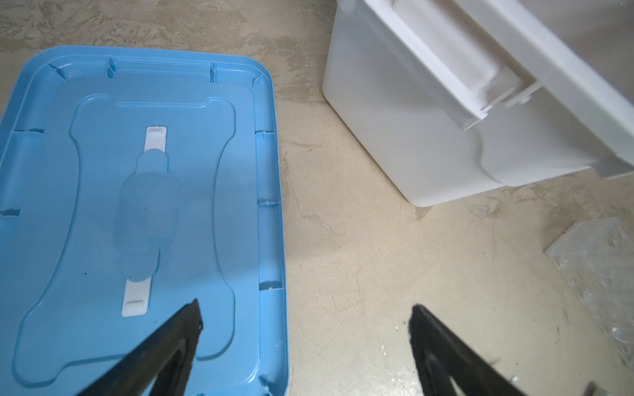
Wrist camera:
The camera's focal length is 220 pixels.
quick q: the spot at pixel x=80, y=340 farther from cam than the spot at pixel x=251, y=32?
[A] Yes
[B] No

[B] No

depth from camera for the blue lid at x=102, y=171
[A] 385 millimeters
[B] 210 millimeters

[B] 210 millimeters

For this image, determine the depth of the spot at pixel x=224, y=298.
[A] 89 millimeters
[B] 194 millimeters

[B] 194 millimeters

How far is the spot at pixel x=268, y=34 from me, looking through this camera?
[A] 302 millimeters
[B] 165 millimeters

[A] 302 millimeters

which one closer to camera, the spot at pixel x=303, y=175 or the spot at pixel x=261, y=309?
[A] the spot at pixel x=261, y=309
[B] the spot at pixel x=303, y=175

[A] the spot at pixel x=261, y=309

